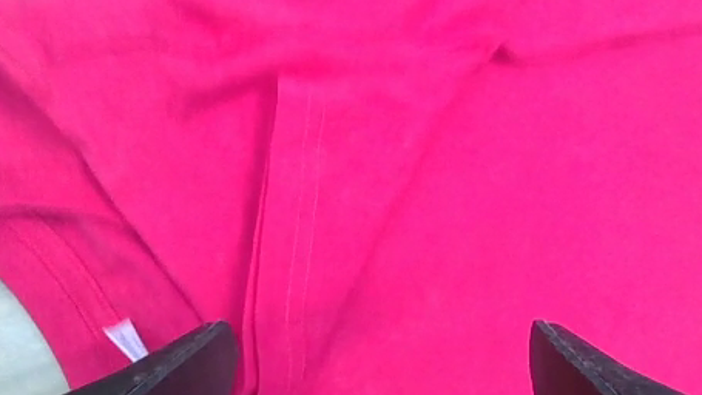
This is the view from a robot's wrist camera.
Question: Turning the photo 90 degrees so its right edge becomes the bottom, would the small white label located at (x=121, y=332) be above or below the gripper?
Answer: above

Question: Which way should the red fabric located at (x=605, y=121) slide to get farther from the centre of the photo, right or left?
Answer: right

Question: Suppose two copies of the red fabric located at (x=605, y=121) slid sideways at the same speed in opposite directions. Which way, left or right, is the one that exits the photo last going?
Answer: left

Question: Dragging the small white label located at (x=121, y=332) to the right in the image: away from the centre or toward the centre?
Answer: toward the centre

